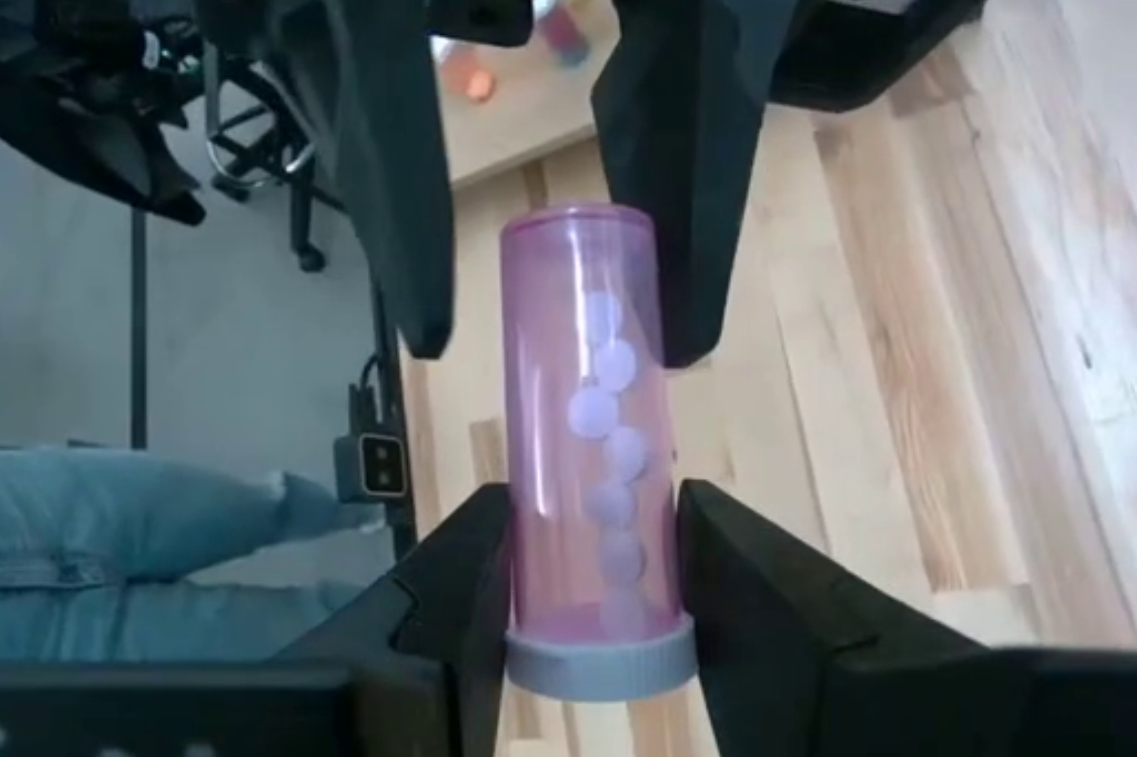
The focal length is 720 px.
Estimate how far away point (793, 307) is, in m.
0.424
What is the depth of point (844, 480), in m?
0.396
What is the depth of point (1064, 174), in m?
0.369
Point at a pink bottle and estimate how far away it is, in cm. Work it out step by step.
Pixel: (602, 631)
Endpoints: (594, 204), (603, 699)
Size in pixels = sqrt((603 - 594)**2 + (699 - 204)**2) = 495 px
True size ~ 6.3 cm
Depth = focal length * true size / size in pixels = 720 * 6.3 / 495 = 9.2 cm
